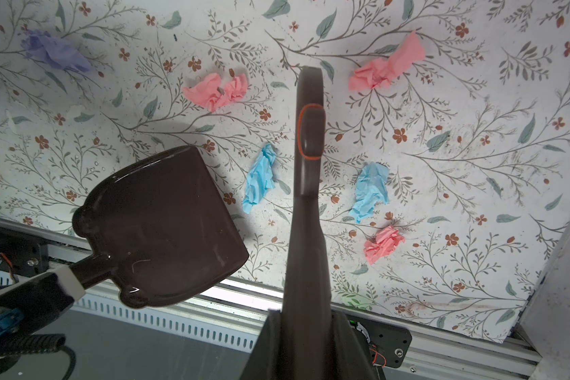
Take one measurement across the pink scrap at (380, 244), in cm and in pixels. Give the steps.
True size ≈ 5.6 cm
Opposite edges: (365, 256), (398, 232)
Size in pixels = sqrt((398 - 365)^2 + (256 - 232)^2) = 41 px
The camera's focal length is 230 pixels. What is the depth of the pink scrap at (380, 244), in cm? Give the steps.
Depth = focal length * true size / size in pixels = 230 * 5.6 / 41 = 31.4 cm
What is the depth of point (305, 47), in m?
0.280
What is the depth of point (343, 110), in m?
0.295
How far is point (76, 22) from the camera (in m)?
0.286
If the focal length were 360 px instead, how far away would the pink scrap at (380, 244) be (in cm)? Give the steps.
Depth = focal length * true size / size in pixels = 360 * 5.6 / 41 = 49.2 cm
